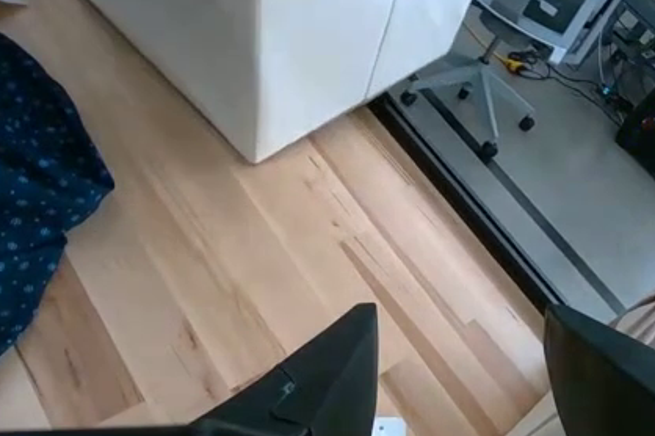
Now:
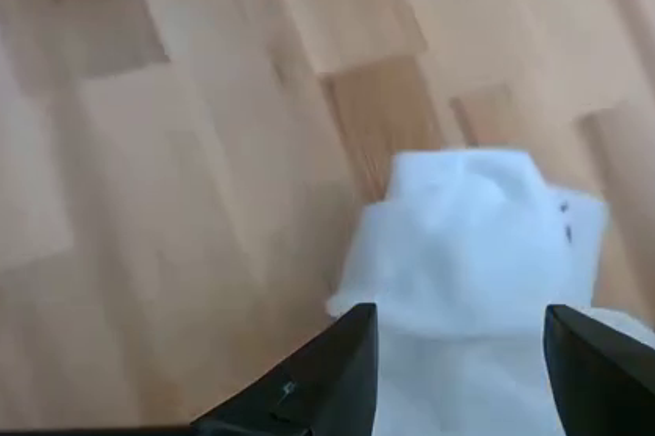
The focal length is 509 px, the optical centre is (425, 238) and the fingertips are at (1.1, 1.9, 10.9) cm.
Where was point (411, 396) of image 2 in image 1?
out of view
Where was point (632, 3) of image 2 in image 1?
[394, 307]
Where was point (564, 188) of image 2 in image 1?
[380, 417]
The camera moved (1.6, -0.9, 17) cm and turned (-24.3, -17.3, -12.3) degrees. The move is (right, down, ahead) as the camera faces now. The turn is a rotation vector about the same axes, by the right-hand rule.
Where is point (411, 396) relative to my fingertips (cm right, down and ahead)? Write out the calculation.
Same point in image 1: out of view, so can't triangulate
Depth by eye ≈ 16.0 cm
Right of the camera = (x − centre x) × depth / focal length = (411 − 425) × 16.0 / 509 = -0.4 cm
Down from the camera = (y − centre y) × depth / focal length = (396 − 238) × 16.0 / 509 = 5.0 cm
Offset = (right, down, depth) − fingertips = (-0.4, 5.0, 16.0) − (1.1, 1.9, 10.9) = (-1.5, 3.1, 5.1) cm
Would the fingertips close on that exact spot? no
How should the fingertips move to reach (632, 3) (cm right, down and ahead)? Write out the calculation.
Same point in image 1: (394, 307)
Lens distortion: small
With the camera's turn undone = (394, 307) rotated by (24.3, 17.3, 12.3) degrees = (563, 94)
Shift in y = 94 − 3 = 91 px
Pixels from centre = 94 − 238 = -144 px
Depth = (focal length × move down − pixels from centre × move ahead) / shift = (509 × (-0.9) − (-144) × 17) / 91 = (-458.1 − (-2448)) / 91 = 1989.9 / 91 = 21.9 cm
Right of the camera = (x − centre x) × depth / focal length = (632 − 425) × 21.9 / 509 = 8.9 cm
Down from the camera = (y − centre y) × depth / focal length = (3 − 238) × 21.9 / 509 = -10.1 cm
Offset = (right, down, depth) − fingertips = (8.9, -10.1, 21.9) − (1.1, 1.9, 10.9) = (7.8, -12.0, 11.0) cm
Would the fingertips close on that exact spot? no
